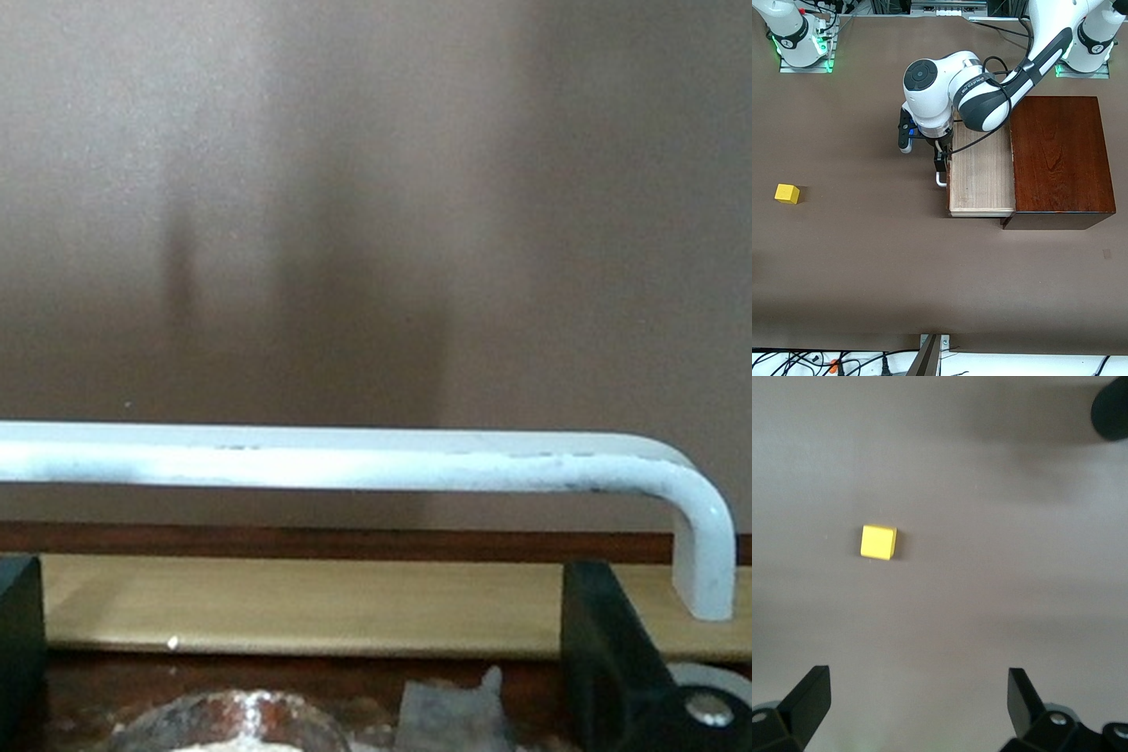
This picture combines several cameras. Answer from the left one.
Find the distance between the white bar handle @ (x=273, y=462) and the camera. Maybe 0.156 m.
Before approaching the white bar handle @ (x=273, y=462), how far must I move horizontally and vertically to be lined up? That's 0.005 m left and 0.026 m up.
